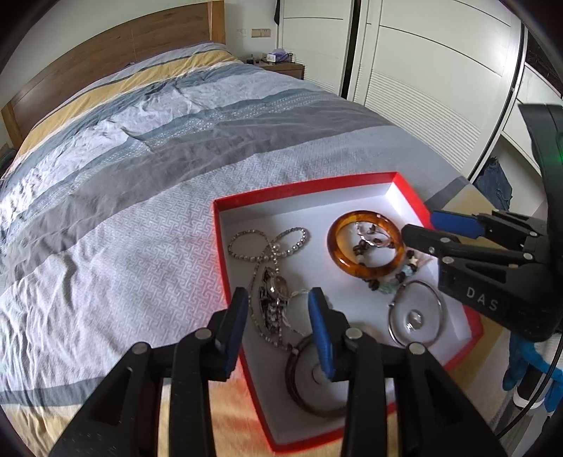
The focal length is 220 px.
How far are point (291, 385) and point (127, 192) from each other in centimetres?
29.7

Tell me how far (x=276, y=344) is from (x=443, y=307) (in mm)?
172

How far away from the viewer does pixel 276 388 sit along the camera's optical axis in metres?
0.132

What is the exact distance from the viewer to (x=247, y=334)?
156 mm

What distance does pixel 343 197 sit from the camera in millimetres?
226

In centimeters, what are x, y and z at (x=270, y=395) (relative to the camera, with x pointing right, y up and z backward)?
(-0.6, -11.7, -12.8)

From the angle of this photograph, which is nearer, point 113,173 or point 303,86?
point 113,173

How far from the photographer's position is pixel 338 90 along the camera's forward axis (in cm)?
114.7

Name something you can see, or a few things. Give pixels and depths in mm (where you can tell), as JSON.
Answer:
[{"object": "watch", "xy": [274, 288], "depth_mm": 178}, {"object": "dark bangle", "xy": [310, 383]}, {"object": "red box", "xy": [414, 201], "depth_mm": 199}, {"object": "amber bangle", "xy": [366, 242]}, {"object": "thin silver bangle", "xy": [415, 312]}]

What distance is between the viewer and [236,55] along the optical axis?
4.026 feet

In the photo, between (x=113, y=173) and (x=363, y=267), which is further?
(x=113, y=173)

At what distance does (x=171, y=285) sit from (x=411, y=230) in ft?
0.676

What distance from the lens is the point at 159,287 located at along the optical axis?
17.0 cm

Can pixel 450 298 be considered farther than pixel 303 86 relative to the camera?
No

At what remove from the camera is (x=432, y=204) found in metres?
0.241

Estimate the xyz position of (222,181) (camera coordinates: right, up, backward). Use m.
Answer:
(-0.067, 0.065, -0.245)

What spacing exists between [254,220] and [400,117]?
1135 millimetres

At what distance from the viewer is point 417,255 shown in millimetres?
194
